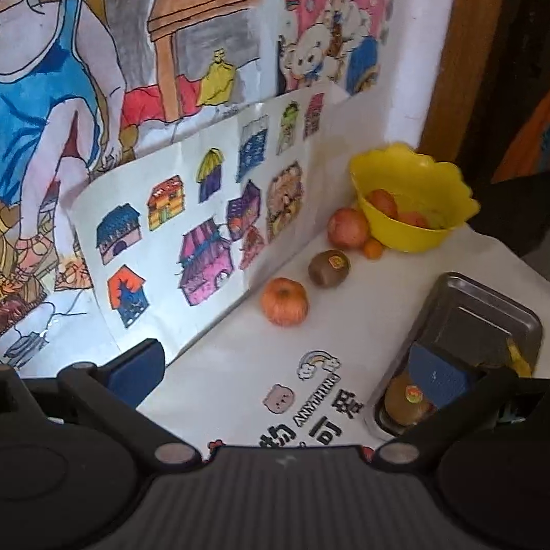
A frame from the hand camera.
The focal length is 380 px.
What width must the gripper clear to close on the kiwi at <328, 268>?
approximately 63 millimeters

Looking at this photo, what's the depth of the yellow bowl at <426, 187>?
approximately 672 millimeters

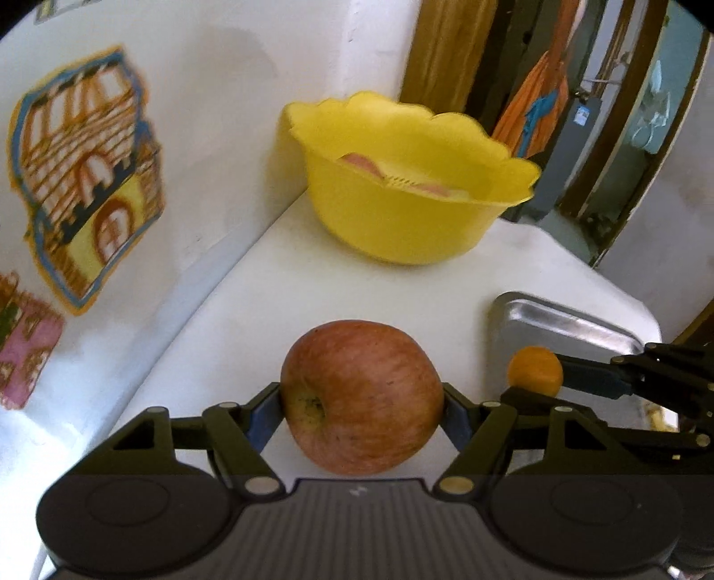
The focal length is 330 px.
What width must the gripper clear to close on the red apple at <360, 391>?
approximately 63 millimeters

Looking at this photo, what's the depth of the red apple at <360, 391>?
approximately 112 millimeters

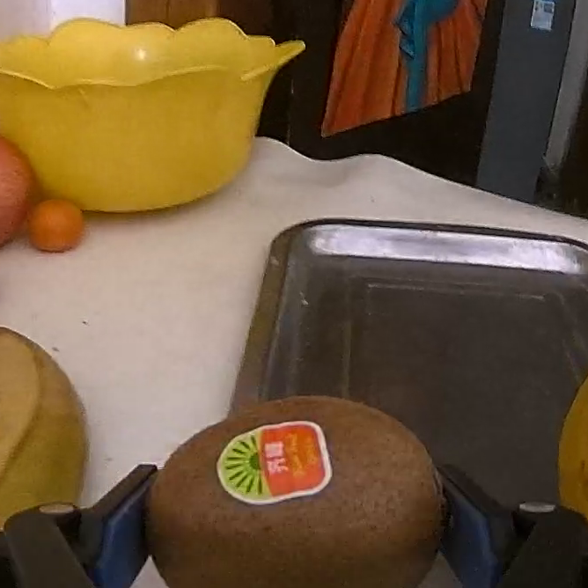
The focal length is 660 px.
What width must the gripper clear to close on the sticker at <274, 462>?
approximately 20 millimeters

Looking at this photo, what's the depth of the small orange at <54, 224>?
approximately 343 millimeters

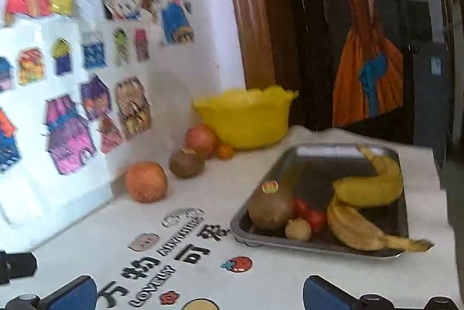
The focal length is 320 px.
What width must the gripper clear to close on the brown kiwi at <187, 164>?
approximately 54 millimeters

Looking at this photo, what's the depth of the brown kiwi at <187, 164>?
approximately 535 millimeters

